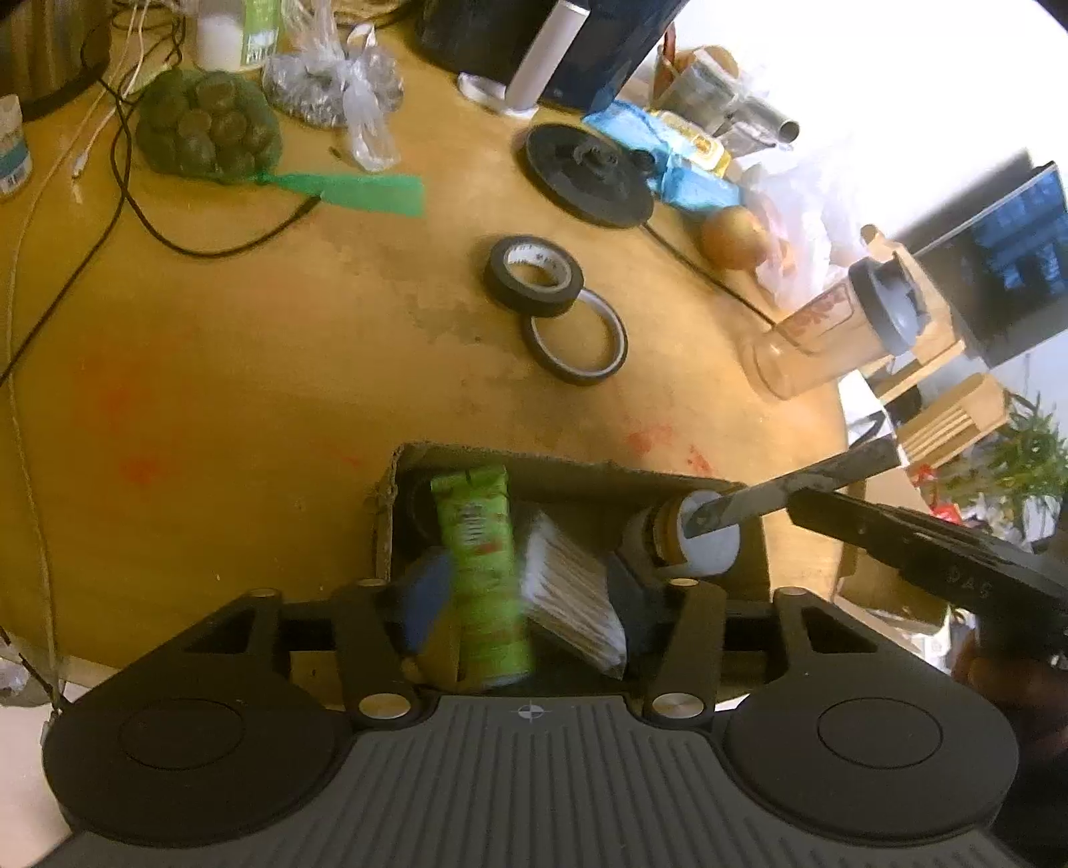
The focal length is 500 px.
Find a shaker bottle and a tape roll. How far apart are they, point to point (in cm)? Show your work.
Shaker bottle: pixel (873, 314), depth ≈ 33.3 cm
Tape roll: pixel (535, 300), depth ≈ 33.5 cm
Difference across the image ≈ 28.2 cm
Depth difference = 33.5 - 33.3 = 0.2 cm
Straight-line distance = √(difference across the image² + depth difference²) = √(28.2² + 0.2²) = 28.2 cm
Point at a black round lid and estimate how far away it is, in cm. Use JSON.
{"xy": [580, 170], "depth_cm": 42.4}
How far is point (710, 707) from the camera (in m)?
0.059
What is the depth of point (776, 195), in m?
0.488
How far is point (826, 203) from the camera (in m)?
0.470
